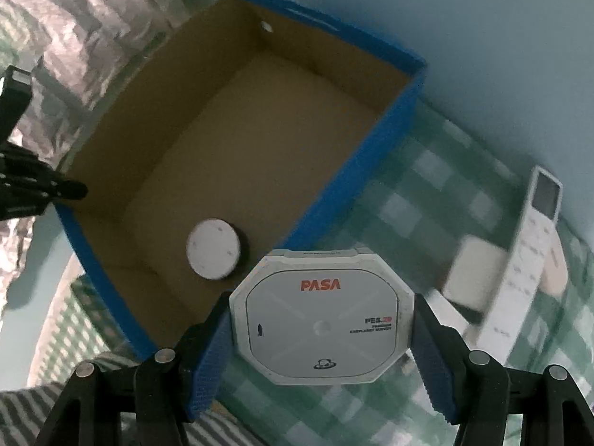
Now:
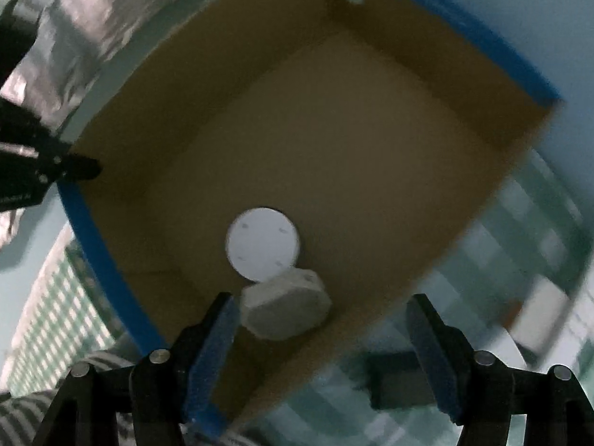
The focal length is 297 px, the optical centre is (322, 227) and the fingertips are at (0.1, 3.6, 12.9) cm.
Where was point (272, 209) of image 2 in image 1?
[219, 219]
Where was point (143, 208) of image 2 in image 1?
[123, 225]
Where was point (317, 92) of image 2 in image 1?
[245, 113]
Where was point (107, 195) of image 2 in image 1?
[94, 218]
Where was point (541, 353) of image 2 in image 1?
[483, 310]
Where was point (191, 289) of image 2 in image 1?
[168, 288]
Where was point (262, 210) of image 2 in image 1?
[211, 221]
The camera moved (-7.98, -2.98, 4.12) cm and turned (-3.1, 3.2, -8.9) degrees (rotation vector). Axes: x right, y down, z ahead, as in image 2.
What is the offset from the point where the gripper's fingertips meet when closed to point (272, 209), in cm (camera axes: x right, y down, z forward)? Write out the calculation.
Same point in image 1: (219, 219)
Lens distortion: too large to triangulate
Depth ≈ 22.2 cm
Right of the camera = (x − centre x) × depth ÷ focal length = (272 − 322) × 22.2 ÷ 297 = -3.7 cm
Down from the camera = (y − centre y) × depth ÷ focal length = (209 − 227) × 22.2 ÷ 297 = -1.3 cm
From the fingertips = (right, down, depth) − fingertips = (-3.7, -1.3, 22.2) − (0.1, 3.6, 12.9) = (-3.8, -4.9, 9.3) cm
Would the fingertips close on that exact spot? no
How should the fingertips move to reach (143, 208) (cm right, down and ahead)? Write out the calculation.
Same point in image 1: (123, 225)
Lens distortion: too large to triangulate
Depth ≈ 24.1 cm
Right of the camera ≈ -16.8 cm
Down from the camera ≈ -1.8 cm
From the fingertips = (right, down, depth) − fingertips = (-16.8, -1.8, 24.1) − (0.1, 3.6, 12.9) = (-16.9, -5.4, 11.2) cm
Would the fingertips close on that exact spot? no
